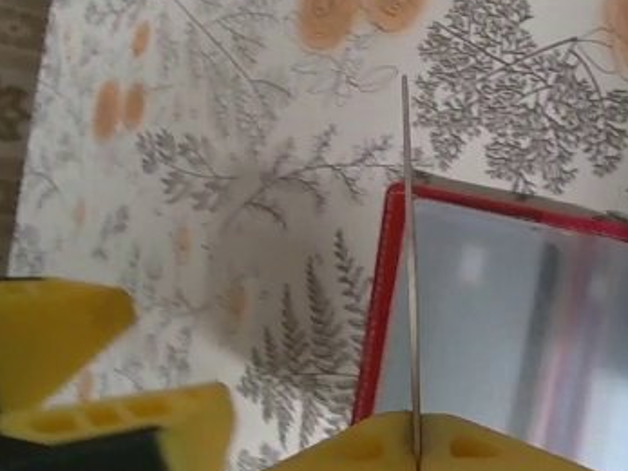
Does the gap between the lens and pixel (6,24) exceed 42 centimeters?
Yes.
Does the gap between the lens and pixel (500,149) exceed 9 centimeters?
Yes.
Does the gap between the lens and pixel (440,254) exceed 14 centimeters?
Yes.
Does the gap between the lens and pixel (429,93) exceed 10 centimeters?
Yes.
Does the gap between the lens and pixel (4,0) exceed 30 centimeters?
Yes.
